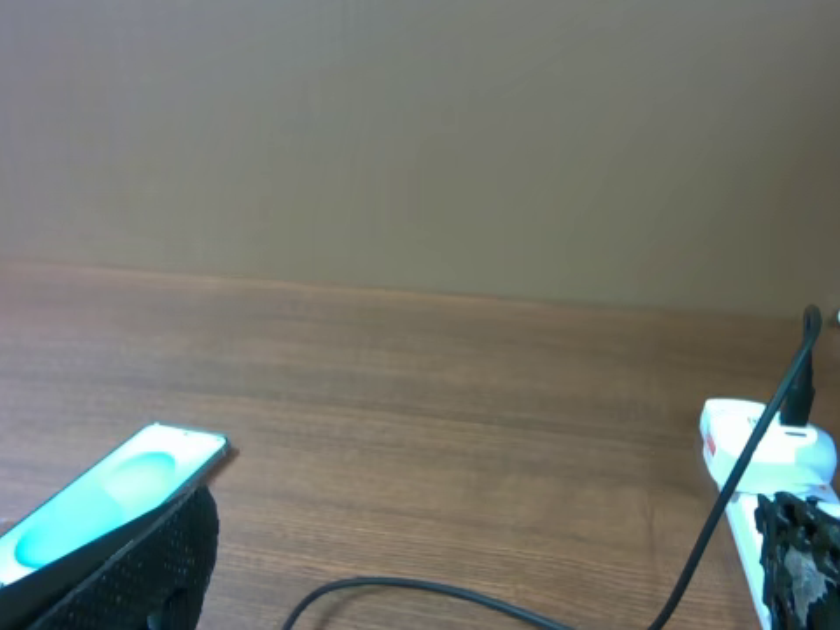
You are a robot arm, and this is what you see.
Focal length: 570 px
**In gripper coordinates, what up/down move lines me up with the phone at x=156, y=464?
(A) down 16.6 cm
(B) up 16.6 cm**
A

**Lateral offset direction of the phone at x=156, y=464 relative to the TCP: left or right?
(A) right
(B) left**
B

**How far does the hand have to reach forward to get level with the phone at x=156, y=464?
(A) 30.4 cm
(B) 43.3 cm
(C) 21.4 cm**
C

